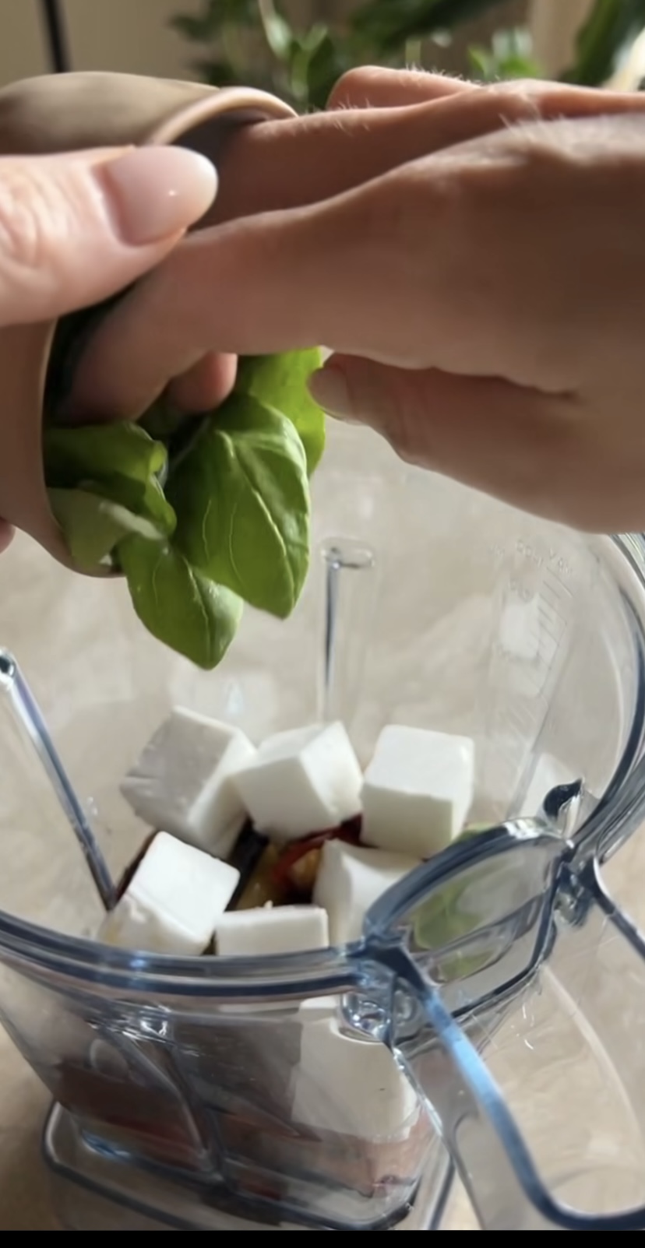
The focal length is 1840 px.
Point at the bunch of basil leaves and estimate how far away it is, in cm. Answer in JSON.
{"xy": [192, 497], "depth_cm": 39.8}
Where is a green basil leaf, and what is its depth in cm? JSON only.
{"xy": [247, 504], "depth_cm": 39.1}
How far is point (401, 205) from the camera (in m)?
0.339
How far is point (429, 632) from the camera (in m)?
0.580
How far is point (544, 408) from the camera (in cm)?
36.1
